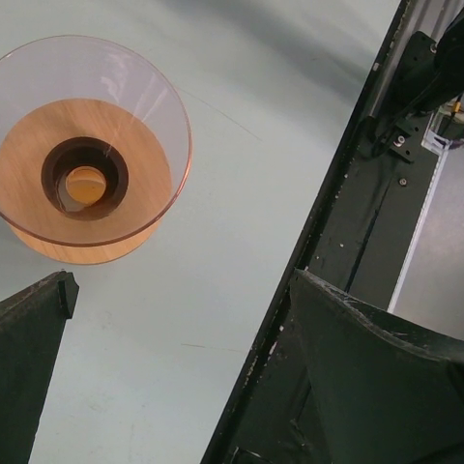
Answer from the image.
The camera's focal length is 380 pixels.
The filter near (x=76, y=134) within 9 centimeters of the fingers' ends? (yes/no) no
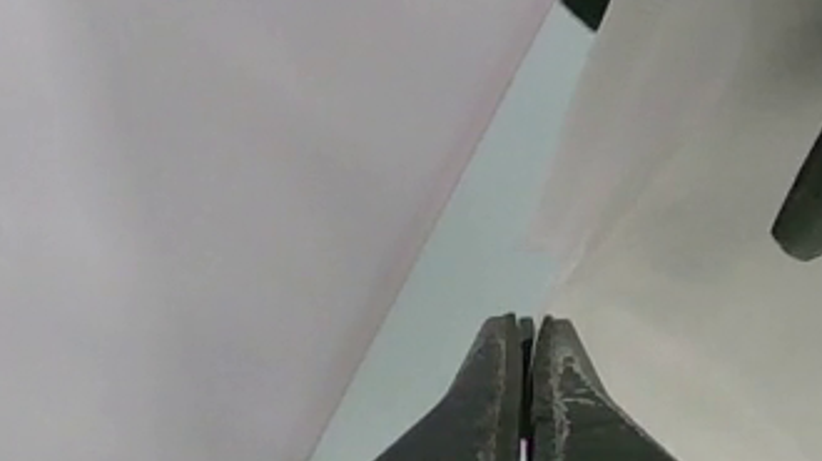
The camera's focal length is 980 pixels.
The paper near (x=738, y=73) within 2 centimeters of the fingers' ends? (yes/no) no
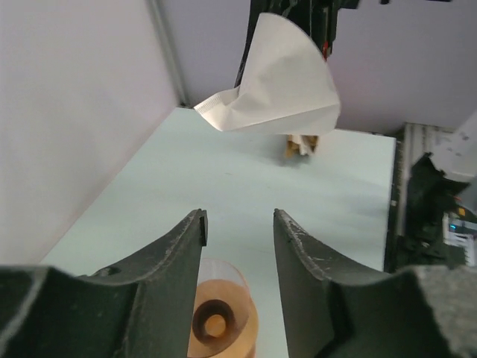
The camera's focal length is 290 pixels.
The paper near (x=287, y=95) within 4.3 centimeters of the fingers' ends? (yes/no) no
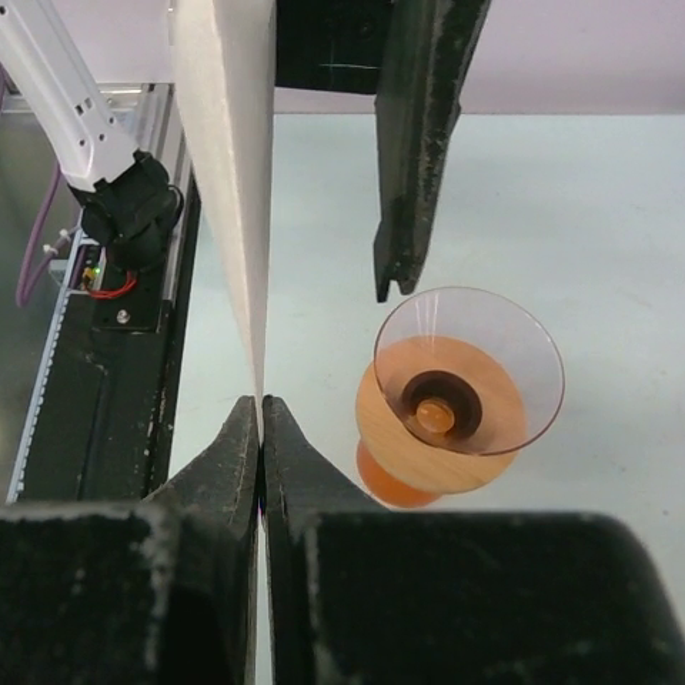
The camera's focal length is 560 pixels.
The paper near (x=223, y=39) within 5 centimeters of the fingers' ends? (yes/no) no
